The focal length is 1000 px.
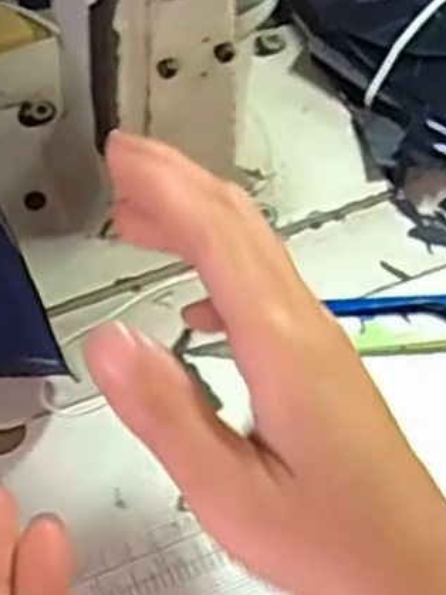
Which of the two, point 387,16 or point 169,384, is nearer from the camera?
point 169,384

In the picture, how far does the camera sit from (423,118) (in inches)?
17.26

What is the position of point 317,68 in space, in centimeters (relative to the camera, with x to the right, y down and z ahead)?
(4.3, -10.3, 46.7)

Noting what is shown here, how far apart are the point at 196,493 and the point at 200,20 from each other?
0.16 metres

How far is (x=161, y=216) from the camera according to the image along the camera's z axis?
27.1cm

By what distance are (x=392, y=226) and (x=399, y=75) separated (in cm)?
6.4

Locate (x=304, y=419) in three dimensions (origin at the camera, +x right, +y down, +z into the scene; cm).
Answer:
(2.0, 3.0, 24.7)

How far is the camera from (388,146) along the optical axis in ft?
1.44

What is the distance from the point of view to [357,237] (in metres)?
0.44

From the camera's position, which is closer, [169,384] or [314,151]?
[169,384]

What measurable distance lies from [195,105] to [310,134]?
3.84 inches

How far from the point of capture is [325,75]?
0.47m

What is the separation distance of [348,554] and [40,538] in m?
0.08

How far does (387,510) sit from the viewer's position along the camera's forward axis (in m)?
0.25

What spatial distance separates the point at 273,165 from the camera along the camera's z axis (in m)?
0.44

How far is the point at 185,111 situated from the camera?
1.223 ft

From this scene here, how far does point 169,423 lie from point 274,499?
0.107 feet

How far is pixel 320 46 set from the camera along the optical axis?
458mm

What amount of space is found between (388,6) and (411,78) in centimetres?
3.6

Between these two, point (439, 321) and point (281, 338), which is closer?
point (281, 338)

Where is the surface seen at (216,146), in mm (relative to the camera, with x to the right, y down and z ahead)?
(-2, -58, 395)
